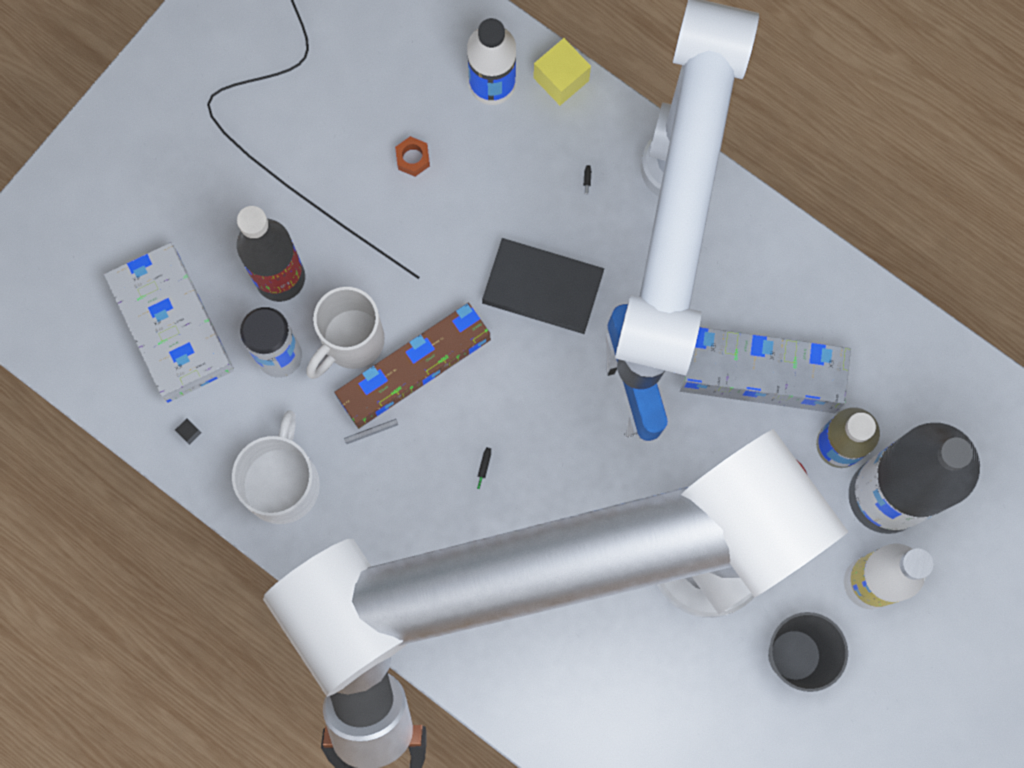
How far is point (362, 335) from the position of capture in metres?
1.995

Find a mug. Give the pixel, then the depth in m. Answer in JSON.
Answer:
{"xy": [346, 328], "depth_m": 1.996}

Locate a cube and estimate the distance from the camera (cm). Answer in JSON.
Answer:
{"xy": [188, 431], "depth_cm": 195.5}

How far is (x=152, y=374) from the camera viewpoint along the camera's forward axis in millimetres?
1947

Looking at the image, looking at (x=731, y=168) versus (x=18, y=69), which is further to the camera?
(x=18, y=69)

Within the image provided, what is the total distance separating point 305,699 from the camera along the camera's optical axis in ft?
8.579

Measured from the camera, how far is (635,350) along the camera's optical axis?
5.175 feet

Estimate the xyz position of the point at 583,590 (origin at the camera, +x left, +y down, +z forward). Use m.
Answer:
(-0.062, 0.178, 1.480)

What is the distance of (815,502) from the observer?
142.7 cm

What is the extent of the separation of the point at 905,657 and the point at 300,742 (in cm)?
104.5

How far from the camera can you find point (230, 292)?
2.008m

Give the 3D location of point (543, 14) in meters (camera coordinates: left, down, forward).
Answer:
(-0.052, -0.611, 2.837)

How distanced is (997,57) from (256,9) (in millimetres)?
1341

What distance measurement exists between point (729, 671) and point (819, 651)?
0.338 ft

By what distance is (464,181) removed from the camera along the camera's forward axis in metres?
2.036

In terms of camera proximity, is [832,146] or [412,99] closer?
[412,99]

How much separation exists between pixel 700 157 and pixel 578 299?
0.427m

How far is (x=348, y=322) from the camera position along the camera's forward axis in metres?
1.997

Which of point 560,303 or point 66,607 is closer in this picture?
point 560,303
